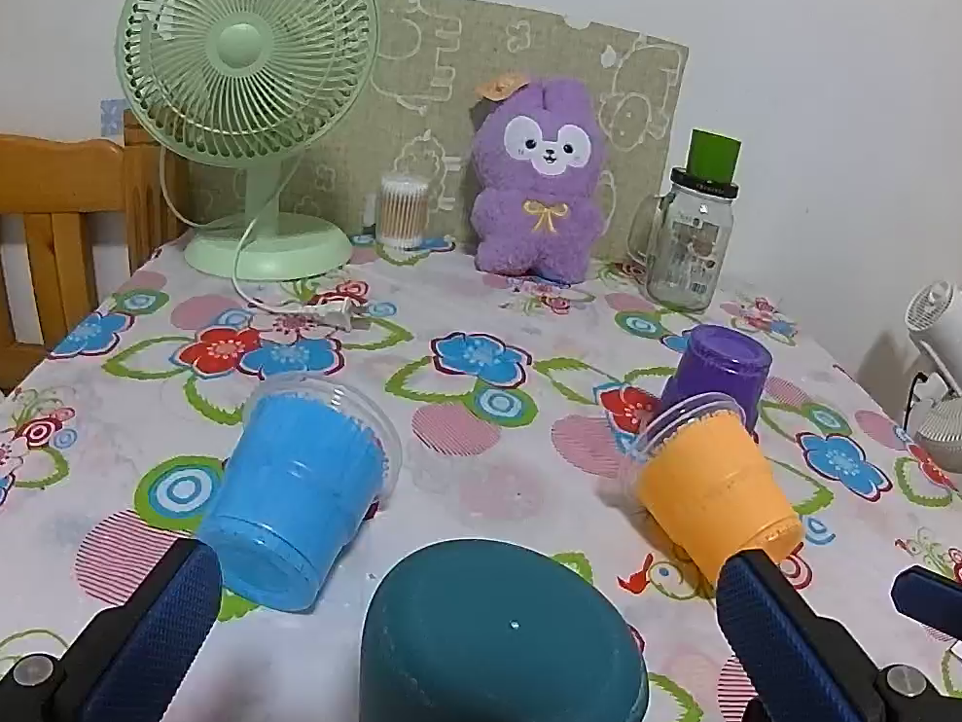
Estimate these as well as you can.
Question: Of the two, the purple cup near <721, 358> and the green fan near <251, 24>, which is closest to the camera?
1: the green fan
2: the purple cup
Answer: 2

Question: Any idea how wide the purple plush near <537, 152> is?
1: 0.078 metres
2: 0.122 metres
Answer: 2

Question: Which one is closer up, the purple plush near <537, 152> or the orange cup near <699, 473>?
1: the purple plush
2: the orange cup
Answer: 2

